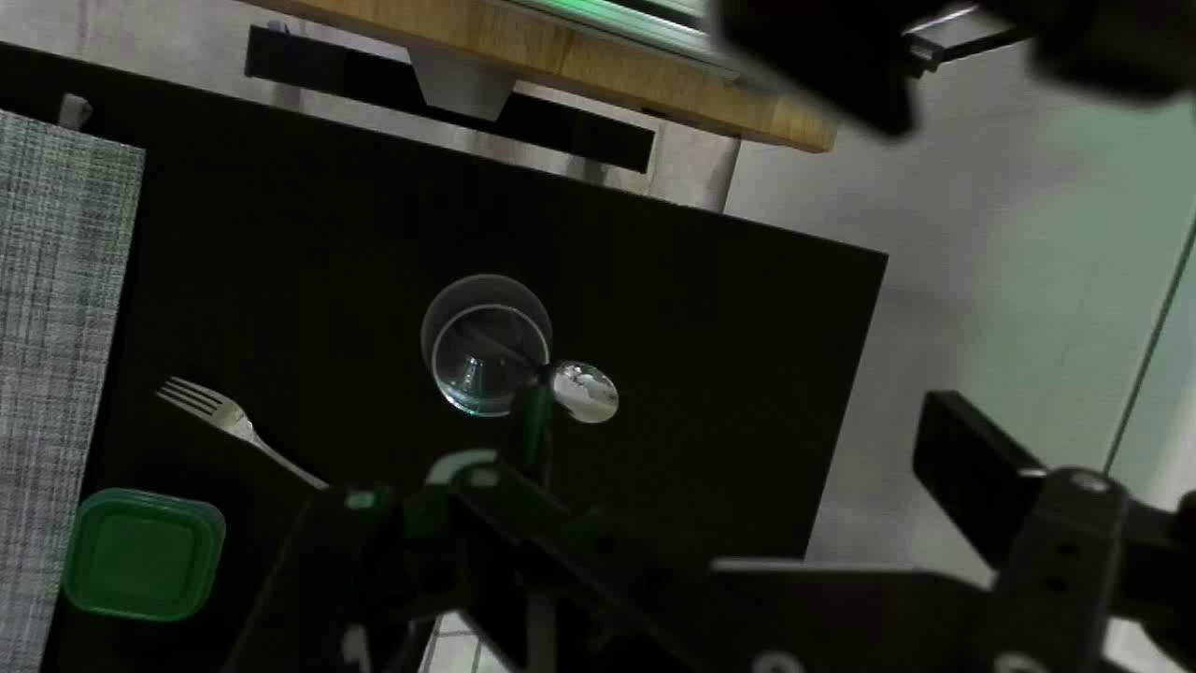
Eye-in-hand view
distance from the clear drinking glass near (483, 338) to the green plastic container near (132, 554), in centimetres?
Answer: 28.1
